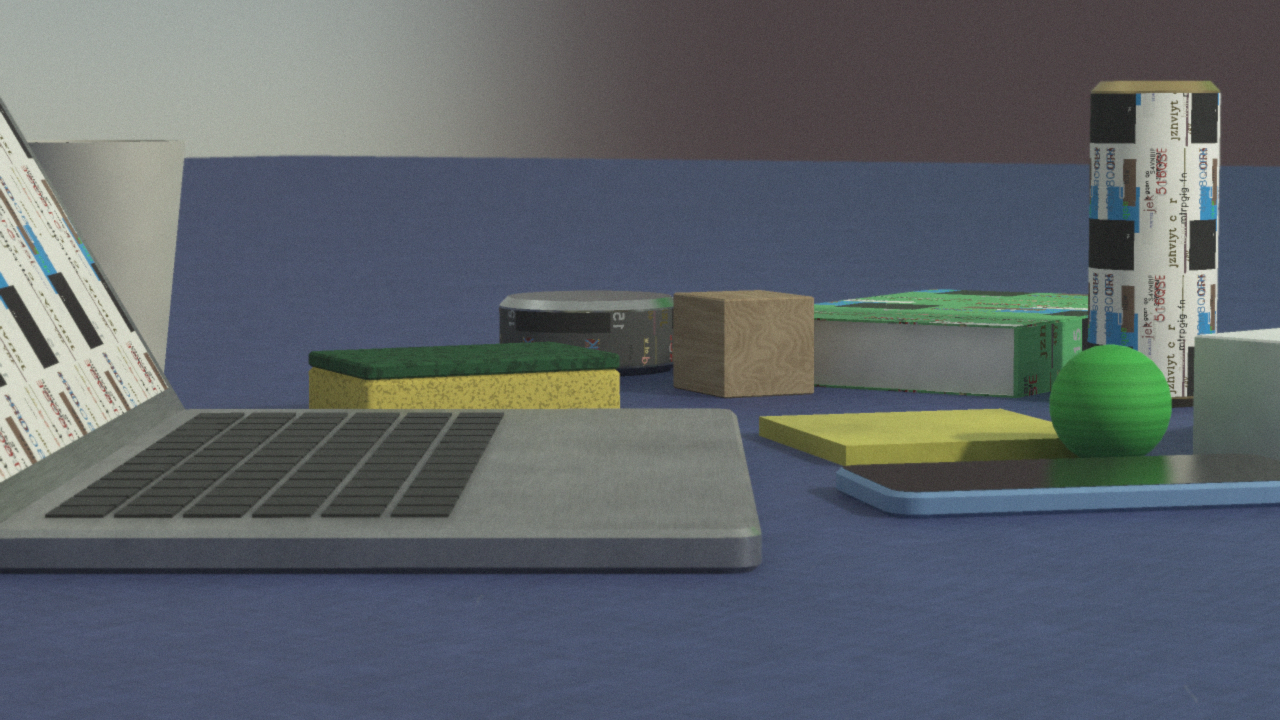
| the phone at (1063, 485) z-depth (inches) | 34.8 |
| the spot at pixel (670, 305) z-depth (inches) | 53.0 |
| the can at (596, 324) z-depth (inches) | 52.0 |
